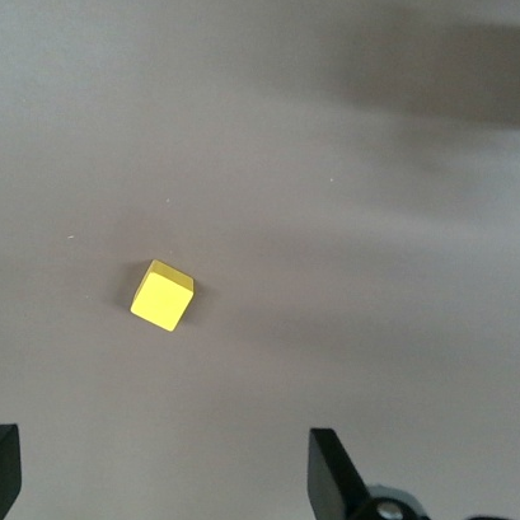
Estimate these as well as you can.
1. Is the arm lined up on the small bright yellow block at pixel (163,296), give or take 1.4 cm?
No
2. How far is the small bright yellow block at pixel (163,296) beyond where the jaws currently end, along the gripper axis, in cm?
Roughly 33.7 cm.
